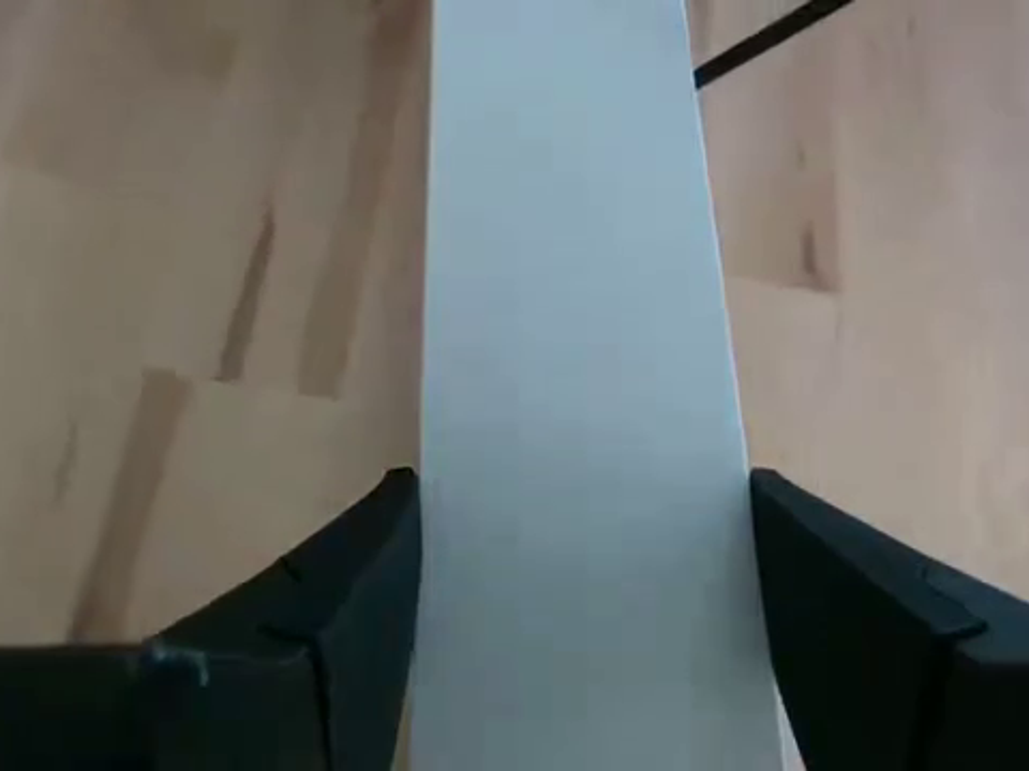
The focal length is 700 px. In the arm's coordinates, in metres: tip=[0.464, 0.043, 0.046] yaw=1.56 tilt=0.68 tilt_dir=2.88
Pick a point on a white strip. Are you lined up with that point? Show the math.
White strip: at (592, 667)
Spot straight below the gripper: (587, 506)
Error right in the picture ≈ -0.002 m
Error up in the picture ≈ -0.023 m
Picture right, in the arm's axes = (cos(yaw), sin(yaw)) = (cos(1.56), sin(1.56)) = (0.011, 1.000)
Picture up, in the arm's axes = (-sin(yaw), cos(yaw)) = (-1.000, 0.011)
Move = error right × picture right + error up × picture up = -0.002 × (0.011, 1.000) + (-0.023) × (-1.000, 0.011) = (0.023, -0.002) m
Target = tip + move = (0.464, 0.043) + (0.023, -0.002) = (0.487, 0.041) m
Distance to move = √(0.023² + (-0.002)²) = 0.023 m
Lined up (within 0.02 m)? 0.023 ≥ 0.02, so no
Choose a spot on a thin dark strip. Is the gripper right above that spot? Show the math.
Thin dark strip: at (779, 33)
Spot straight below the gripper: (587, 506)
Error right in the picture ≈ 0.085 m
Error up in the picture ≈ 0.162 m
Picture right, in the arm's axes = (cos(yaw), sin(yaw)) = (cos(1.56), sin(1.56)) = (0.011, 1.000)
Picture up, in the arm's axes = (-sin(yaw), cos(yaw)) = (-1.000, 0.011)
Move = error right × picture right + error up × picture up = 0.085 × (0.011, 1.000) + 0.162 × (-1.000, 0.011) = (-0.161, 0.087) m
Target = tip + move = (0.464, 0.043) + (-0.161, 0.087) = (0.303, 0.130) m
Distance to move = √((-0.161)² + 0.087²) = 0.183 m
Lined up (within 0.02 m)? 0.183 ≥ 0.02, so no
